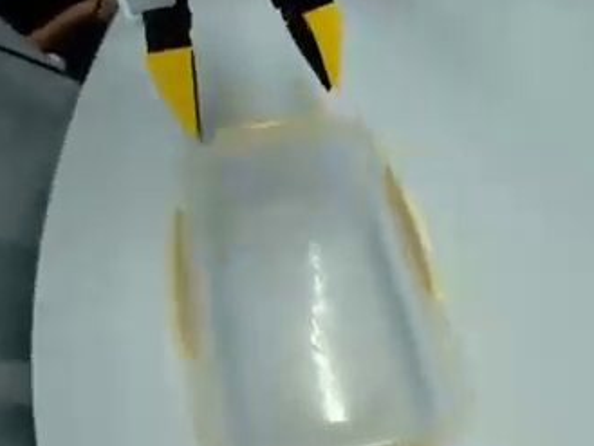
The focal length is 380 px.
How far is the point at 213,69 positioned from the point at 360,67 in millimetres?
145

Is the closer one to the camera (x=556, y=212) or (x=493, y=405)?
(x=493, y=405)

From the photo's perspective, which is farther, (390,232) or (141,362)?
(390,232)

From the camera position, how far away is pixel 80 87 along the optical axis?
397mm

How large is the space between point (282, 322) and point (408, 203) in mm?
119

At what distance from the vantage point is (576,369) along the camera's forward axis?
0.598 feet

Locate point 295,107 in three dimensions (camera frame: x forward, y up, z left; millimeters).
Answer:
(318, 99, 3)

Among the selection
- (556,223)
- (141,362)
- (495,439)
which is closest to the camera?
(495,439)

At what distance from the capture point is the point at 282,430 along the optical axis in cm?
18.6

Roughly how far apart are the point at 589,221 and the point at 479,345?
0.152 m

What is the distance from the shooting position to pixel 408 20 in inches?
15.78

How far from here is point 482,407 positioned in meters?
0.180

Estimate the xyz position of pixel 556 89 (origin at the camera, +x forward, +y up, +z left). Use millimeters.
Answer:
(330, 160, -274)

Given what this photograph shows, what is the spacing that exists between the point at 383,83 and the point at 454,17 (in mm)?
198

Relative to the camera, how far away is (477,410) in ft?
0.588

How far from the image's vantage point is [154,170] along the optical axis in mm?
296

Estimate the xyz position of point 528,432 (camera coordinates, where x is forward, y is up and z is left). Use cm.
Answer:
(16.7, -11.9, -13.3)

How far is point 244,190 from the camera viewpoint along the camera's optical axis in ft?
0.899

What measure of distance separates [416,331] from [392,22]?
0.359 metres

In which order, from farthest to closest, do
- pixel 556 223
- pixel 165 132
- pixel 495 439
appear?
pixel 165 132
pixel 556 223
pixel 495 439

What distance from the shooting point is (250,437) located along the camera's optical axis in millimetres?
185

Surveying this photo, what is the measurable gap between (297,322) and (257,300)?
2.8 cm
